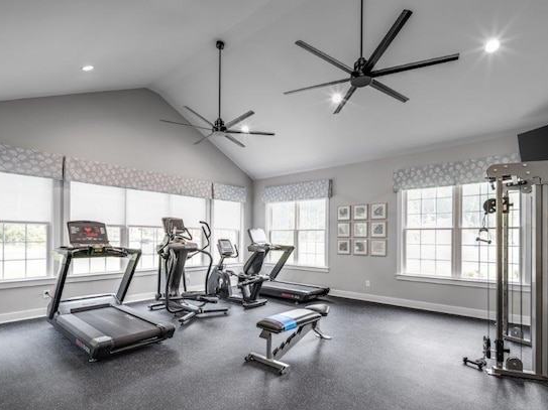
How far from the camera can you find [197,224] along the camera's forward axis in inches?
303

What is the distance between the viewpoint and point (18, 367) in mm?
3378

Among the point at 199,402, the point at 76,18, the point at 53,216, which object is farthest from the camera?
the point at 53,216

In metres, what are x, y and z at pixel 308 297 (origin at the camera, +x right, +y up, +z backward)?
(0.71, -1.90, -6.43)

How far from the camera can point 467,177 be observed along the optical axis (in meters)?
5.45

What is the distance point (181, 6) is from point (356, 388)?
4.66 m

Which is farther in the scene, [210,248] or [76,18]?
[210,248]

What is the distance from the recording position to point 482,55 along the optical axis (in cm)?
404

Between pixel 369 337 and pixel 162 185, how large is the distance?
503cm

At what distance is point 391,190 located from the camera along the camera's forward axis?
6.46 meters

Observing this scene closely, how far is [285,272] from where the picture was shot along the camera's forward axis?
8.21 m

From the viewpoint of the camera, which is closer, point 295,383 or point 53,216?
point 295,383

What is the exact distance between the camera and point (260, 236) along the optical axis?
23.0 feet

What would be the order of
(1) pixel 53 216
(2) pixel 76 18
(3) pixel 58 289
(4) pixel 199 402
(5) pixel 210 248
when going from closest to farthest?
(4) pixel 199 402
(2) pixel 76 18
(3) pixel 58 289
(1) pixel 53 216
(5) pixel 210 248

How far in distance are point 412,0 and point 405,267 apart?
4.58 m

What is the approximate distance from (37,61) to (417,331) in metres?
6.32

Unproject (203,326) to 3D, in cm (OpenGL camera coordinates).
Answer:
(-107, -186, -482)

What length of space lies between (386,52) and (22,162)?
5.75m

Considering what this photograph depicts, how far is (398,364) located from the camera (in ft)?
11.5

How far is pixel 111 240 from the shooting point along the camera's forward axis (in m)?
6.18

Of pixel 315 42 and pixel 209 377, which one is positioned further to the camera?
pixel 315 42

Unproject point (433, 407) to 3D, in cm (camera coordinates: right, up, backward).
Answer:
(135, -171, -263)

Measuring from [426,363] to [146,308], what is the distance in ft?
15.4
